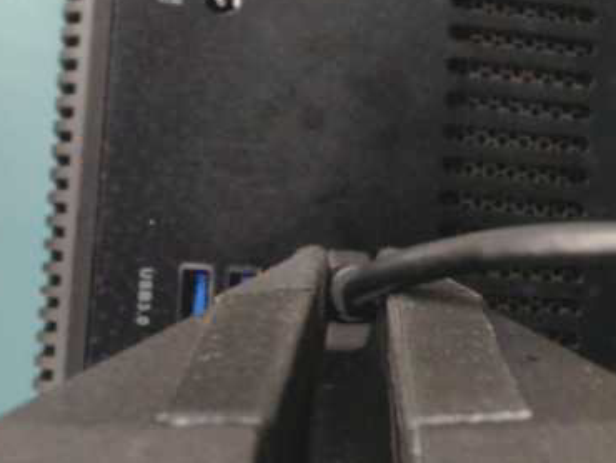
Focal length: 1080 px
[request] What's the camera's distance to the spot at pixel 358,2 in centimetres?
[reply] 19
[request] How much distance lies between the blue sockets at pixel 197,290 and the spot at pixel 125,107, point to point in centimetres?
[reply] 3
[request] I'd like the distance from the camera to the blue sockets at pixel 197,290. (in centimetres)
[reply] 19
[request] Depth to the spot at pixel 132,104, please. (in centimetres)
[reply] 18
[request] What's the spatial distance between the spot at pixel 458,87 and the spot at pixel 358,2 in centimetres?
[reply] 2
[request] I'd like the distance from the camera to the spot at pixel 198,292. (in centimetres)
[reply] 19
